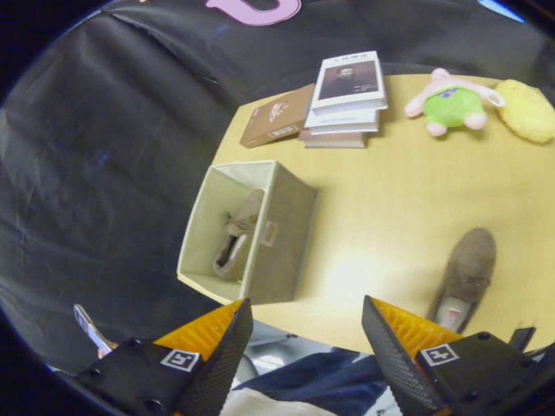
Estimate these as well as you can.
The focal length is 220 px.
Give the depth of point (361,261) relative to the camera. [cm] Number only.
38.4
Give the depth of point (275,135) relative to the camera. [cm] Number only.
61.6
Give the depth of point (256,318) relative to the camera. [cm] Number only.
47.0
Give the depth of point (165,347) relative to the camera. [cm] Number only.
6.9
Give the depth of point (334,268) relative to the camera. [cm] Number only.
40.9
